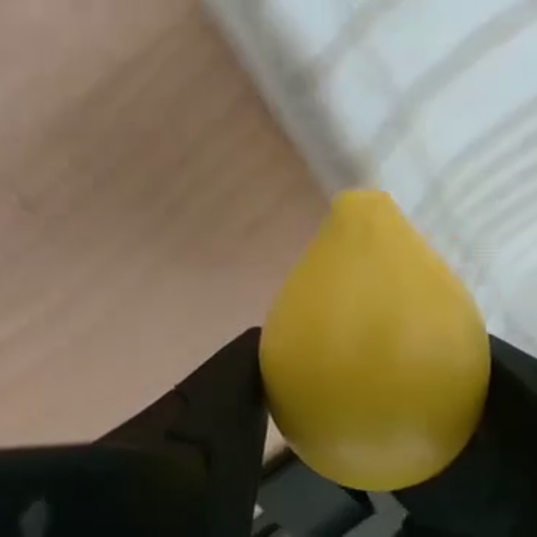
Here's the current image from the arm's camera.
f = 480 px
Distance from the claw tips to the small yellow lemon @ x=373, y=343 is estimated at 1.5 inches.
